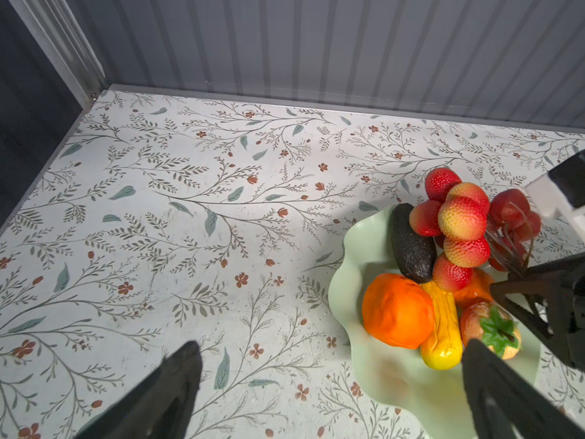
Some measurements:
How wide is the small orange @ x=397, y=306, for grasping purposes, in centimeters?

I'd say 7.8 cm.

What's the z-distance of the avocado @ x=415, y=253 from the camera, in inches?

11.2 in or so.

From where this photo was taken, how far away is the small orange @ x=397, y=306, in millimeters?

265 mm or so.

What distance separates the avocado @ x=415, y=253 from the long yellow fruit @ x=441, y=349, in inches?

approx 3.8 in

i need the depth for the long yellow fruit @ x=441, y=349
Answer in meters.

Around 0.275 m.

